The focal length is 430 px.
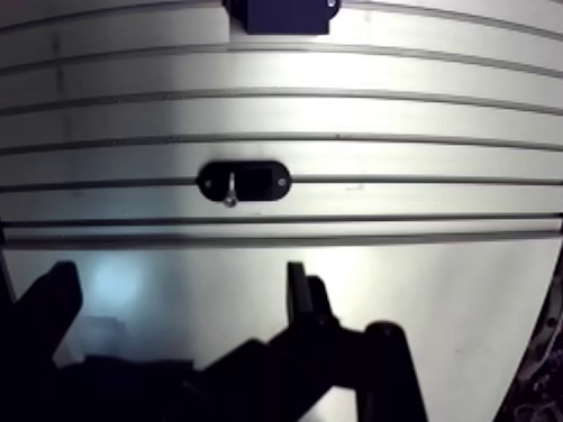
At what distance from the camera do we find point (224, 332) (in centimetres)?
56.1

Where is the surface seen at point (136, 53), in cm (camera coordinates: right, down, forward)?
(-15.7, -17.4, 43.0)

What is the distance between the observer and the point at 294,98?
45.8 cm

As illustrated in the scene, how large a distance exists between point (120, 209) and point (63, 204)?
7.7 centimetres

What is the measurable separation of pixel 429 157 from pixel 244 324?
0.319m

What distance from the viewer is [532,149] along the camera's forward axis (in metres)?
0.498

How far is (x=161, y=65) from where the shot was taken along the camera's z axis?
1.422ft

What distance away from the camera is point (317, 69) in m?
0.447

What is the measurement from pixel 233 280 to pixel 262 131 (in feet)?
0.614

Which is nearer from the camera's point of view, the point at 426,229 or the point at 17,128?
the point at 17,128

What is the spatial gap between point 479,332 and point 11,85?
0.728 m

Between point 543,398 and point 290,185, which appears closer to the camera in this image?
point 290,185

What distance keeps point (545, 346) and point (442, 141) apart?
41.9 centimetres

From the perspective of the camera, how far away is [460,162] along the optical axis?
49.8 cm

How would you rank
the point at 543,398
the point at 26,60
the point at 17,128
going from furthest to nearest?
the point at 543,398
the point at 17,128
the point at 26,60

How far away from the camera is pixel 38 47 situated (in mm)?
410

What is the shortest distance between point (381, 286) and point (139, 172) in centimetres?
33.5

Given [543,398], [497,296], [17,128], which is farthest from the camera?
[543,398]

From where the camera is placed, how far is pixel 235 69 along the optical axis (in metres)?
0.442

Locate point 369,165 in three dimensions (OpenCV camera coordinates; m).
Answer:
(0.102, -0.053, 0.493)

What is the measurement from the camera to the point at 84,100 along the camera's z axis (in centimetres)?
44.4

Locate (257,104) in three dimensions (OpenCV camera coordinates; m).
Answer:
(-0.025, -0.115, 0.459)
